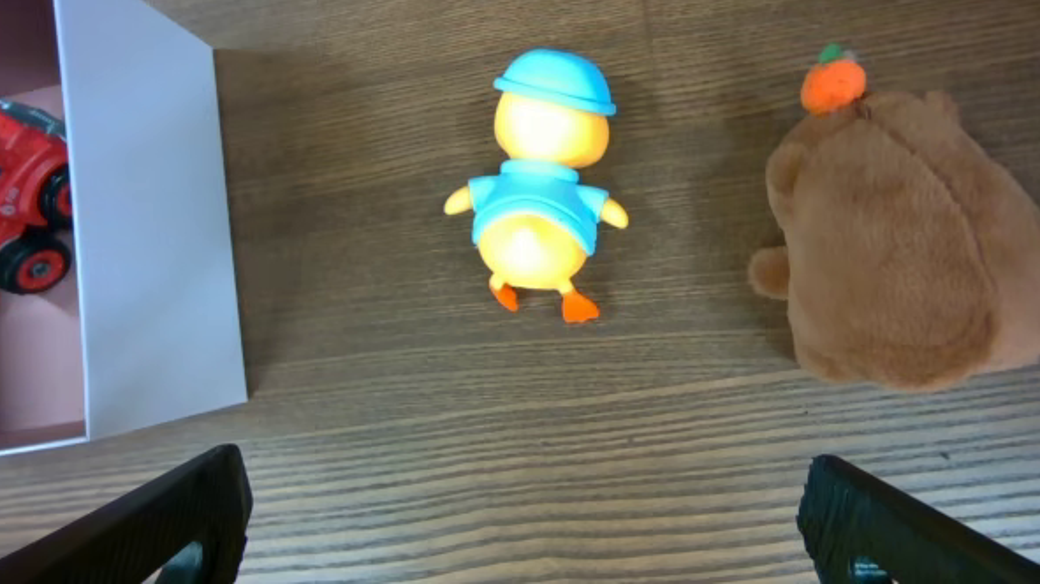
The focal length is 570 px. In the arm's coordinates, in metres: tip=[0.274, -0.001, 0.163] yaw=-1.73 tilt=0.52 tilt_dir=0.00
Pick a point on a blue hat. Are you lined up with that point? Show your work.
Blue hat: pixel (549, 74)
Where the gripper would land: (571, 371)
Offset right in the picture ≈ -0.007 m
Offset up in the picture ≈ 0.125 m
Picture right, in the arm's axes = (cos(yaw), sin(yaw)) = (cos(-1.73), sin(-1.73)) = (-0.159, -0.987)
Picture up, in the arm's axes = (-sin(yaw), cos(yaw)) = (0.987, -0.159)
Move = offset right × picture right + offset up × picture up = -0.007 × (-0.159, -0.987) + 0.125 × (0.987, -0.159) = (0.124, -0.013) m
New position = tip + move = (0.274, -0.001) + (0.124, -0.013) = (0.398, -0.014) m
Distance to move = √(0.124² + (-0.013)²) = 0.125 m
Lined up (within 0.02 m)? 0.125 ≥ 0.02, so no
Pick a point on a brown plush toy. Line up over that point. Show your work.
Brown plush toy: pixel (917, 273)
Where the gripper would land: (571, 371)
Offset right in the picture ≈ 0.112 m
Offset up in the picture ≈ 0.040 m
Picture right, in the arm's axes = (cos(yaw), sin(yaw)) = (cos(-1.73), sin(-1.73)) = (-0.159, -0.987)
Picture up, in the arm's axes = (-sin(yaw), cos(yaw)) = (0.987, -0.159)
Move = offset right × picture right + offset up × picture up = 0.112 × (-0.159, -0.987) + 0.040 × (0.987, -0.159) = (0.022, -0.117) m
New position = tip + move = (0.274, -0.001) + (0.022, -0.117) = (0.296, -0.118) m
Distance to move = √(0.022² + (-0.117)²) = 0.119 m
Lined up already (within 0.02 m)? 0.119 ≥ 0.02, so no
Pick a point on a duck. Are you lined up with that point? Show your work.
Duck: pixel (537, 211)
Where the gripper would land: (571, 371)
Offset right in the picture ≈ -0.011 m
Offset up in the picture ≈ 0.068 m
Picture right, in the arm's axes = (cos(yaw), sin(yaw)) = (cos(-1.73), sin(-1.73)) = (-0.159, -0.987)
Picture up, in the arm's axes = (-sin(yaw), cos(yaw)) = (0.987, -0.159)
Move = offset right × picture right + offset up × picture up = -0.011 × (-0.159, -0.987) + 0.068 × (0.987, -0.159) = (0.069, 0.000) m
New position = tip + move = (0.274, -0.001) + (0.069, 0.000) = (0.343, -0.001) m
Distance to move = √(0.069² + 0.000²) = 0.069 m
Lined up (within 0.02 m)? 0.069 ≥ 0.02, so no
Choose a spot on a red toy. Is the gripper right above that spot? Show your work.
Red toy: pixel (21, 146)
Where the gripper would land: (571, 371)
Offset right in the picture ≈ -0.259 m
Offset up in the picture ≈ 0.105 m
Picture right, in the arm's axes = (cos(yaw), sin(yaw)) = (cos(-1.73), sin(-1.73)) = (-0.159, -0.987)
Picture up, in the arm's axes = (-sin(yaw), cos(yaw)) = (0.987, -0.159)
Move = offset right × picture right + offset up × picture up = -0.259 × (-0.159, -0.987) + 0.105 × (0.987, -0.159) = (0.145, 0.239) m
New position = tip + move = (0.274, -0.001) + (0.145, 0.239) = (0.419, 0.238) m
Distance to move = √(0.145² + 0.239²) = 0.280 m
Lined up (within 0.02 m)? 0.280 ≥ 0.02, so no
